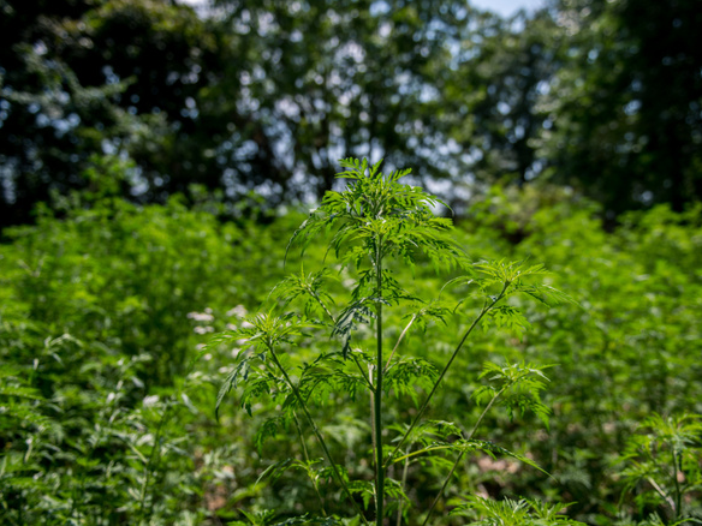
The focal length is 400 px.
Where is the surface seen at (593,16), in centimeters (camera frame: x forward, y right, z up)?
(1205, 766, 779)

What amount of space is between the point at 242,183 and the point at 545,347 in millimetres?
12255

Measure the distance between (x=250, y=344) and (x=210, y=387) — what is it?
76 centimetres

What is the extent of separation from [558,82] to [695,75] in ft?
12.6

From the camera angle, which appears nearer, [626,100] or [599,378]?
[599,378]

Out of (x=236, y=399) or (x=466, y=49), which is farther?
(x=466, y=49)

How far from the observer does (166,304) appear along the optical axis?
317 cm

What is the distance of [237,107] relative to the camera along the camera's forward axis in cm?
1188

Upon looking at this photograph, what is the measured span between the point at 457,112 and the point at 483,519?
12.3 meters

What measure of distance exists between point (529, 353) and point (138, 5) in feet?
43.4

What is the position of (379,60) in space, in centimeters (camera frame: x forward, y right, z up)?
(1032, 76, 522)

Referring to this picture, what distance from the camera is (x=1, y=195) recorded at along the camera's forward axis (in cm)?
1031

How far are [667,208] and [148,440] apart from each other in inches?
225

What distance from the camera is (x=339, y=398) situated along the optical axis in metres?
2.44

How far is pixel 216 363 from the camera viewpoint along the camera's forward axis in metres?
2.78

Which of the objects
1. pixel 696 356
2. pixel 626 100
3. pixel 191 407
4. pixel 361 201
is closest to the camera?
pixel 361 201

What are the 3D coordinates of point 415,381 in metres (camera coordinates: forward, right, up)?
(1.23, 0.21, -0.37)

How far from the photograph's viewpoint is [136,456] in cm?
174

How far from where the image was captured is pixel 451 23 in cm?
1108

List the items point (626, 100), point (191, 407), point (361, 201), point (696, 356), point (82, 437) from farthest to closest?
point (626, 100) > point (696, 356) > point (82, 437) > point (191, 407) > point (361, 201)

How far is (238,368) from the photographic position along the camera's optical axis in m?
1.04

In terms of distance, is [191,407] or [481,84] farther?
[481,84]

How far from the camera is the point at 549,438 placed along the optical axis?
2.21 meters
